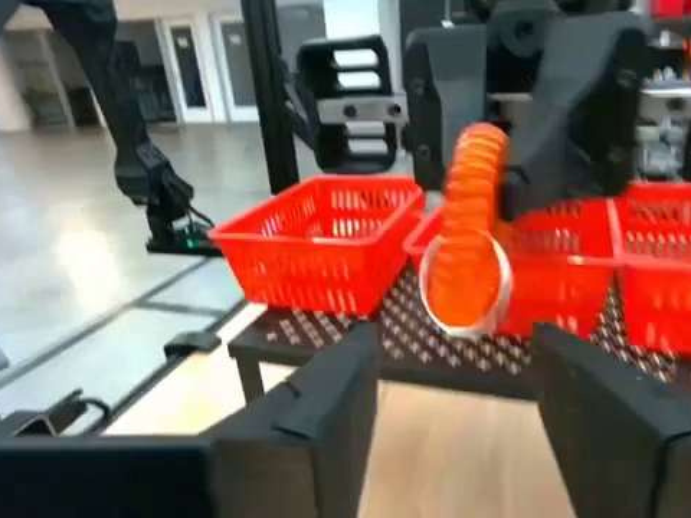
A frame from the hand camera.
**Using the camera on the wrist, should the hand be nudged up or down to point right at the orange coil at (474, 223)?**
up

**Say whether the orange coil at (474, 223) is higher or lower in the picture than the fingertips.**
higher

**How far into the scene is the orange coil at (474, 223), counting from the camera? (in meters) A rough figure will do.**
0.11 m

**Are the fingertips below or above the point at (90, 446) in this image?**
above

